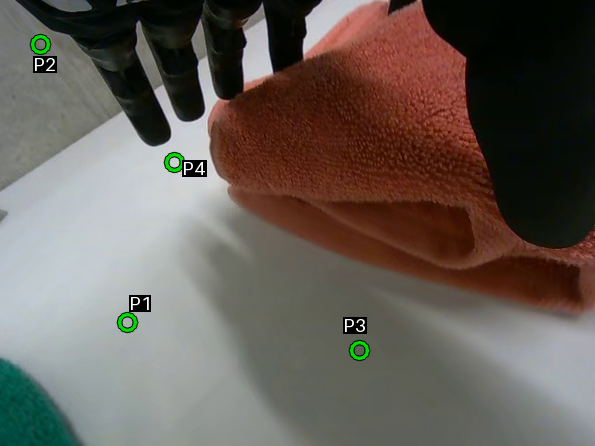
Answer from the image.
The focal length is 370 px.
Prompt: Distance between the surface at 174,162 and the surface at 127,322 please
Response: About 0.167 m, straight-line.

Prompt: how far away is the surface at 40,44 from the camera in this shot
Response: Looks like 0.490 m.

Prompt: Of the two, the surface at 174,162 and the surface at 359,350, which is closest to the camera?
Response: The surface at 359,350 is in front.

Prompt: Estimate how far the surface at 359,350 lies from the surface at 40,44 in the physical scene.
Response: Straight line: 0.589 m.

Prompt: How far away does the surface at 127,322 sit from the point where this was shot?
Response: 0.190 m.

